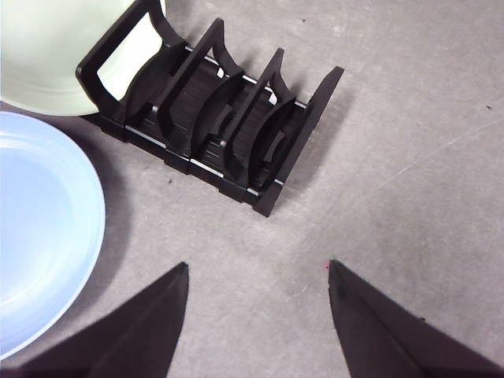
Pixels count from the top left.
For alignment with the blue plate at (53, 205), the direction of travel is left.
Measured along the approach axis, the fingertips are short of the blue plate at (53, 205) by 0.165 m.
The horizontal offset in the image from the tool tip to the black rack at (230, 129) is 0.021 m to the left.
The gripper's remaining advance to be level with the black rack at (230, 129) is 0.154 m.
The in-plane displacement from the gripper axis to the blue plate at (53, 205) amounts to 0.169 m to the left and 0.047 m down.
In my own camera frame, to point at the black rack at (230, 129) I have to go up.
